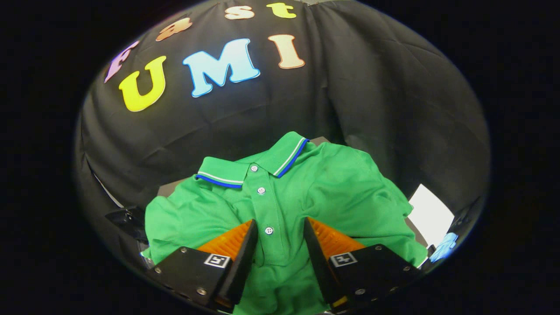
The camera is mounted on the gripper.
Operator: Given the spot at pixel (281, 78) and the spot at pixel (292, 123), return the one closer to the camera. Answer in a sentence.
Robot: The spot at pixel (281, 78) is closest.
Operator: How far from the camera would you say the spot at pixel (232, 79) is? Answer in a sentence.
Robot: The depth is 21.3 inches.
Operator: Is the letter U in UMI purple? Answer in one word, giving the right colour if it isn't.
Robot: Yellow
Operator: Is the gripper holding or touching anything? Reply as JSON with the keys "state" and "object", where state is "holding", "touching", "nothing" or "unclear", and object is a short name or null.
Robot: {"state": "unclear", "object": null}
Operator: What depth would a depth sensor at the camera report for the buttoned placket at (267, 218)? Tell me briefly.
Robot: Approximately 5.2 inches.
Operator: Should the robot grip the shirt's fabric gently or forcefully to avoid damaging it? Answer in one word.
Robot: Gently
